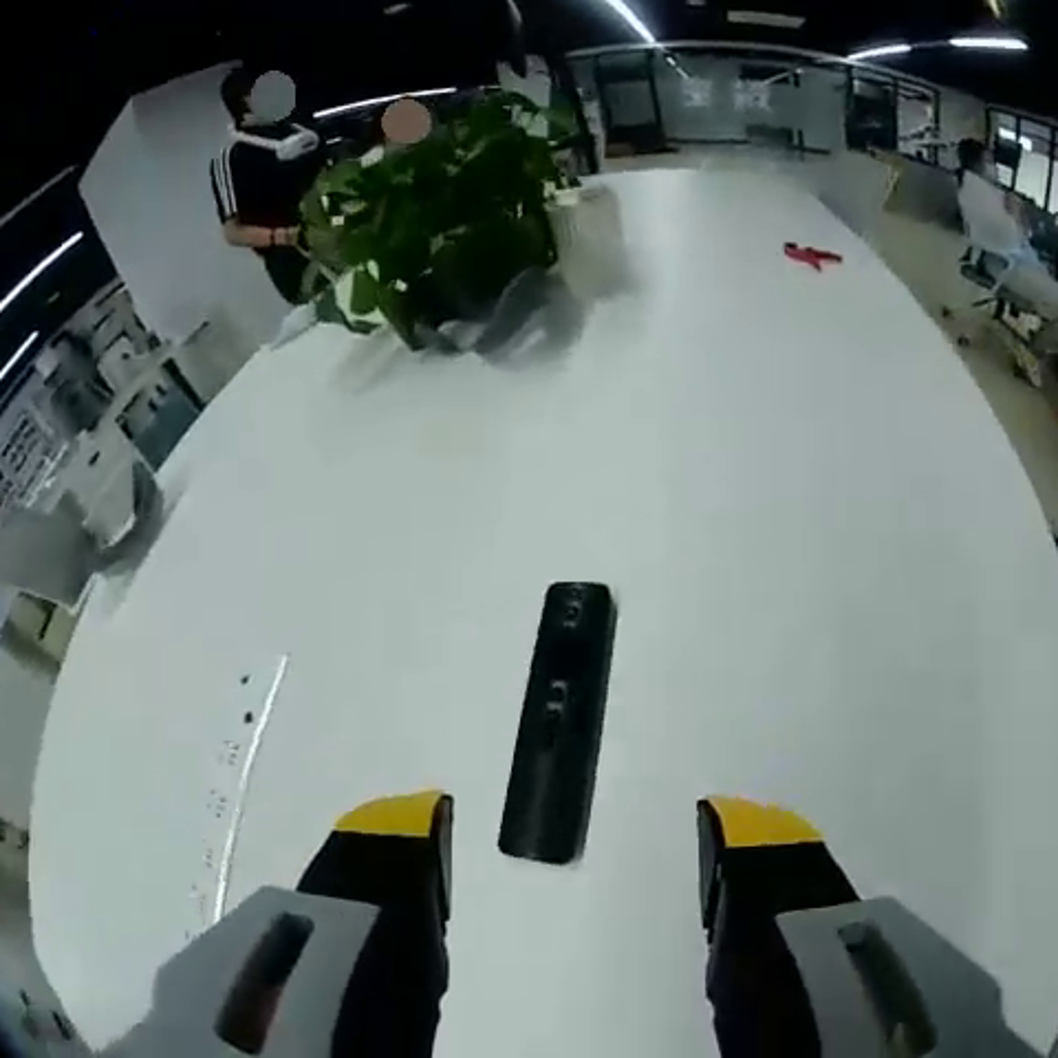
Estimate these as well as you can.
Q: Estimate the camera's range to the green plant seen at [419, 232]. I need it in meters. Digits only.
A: 0.372
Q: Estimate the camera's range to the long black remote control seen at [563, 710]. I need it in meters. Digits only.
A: 0.228
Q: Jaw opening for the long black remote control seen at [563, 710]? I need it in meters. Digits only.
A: 0.041
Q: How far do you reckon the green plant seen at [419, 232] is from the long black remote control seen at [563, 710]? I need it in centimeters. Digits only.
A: 47.3
